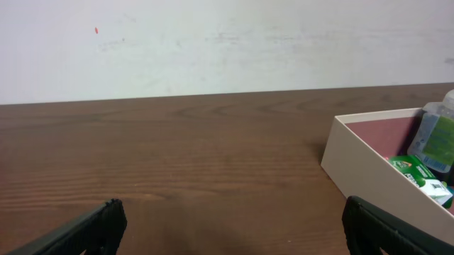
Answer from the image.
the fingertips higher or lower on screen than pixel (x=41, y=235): higher
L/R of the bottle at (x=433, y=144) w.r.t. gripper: right
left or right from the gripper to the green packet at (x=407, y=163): right
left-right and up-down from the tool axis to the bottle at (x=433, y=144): right: 29.0 cm, down: 9.1 cm
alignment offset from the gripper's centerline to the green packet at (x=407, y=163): right: 25.3 cm, down: 11.6 cm
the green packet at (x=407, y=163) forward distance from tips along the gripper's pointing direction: 19.7 cm
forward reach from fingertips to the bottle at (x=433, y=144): 21.0 cm
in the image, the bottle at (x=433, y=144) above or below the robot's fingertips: above
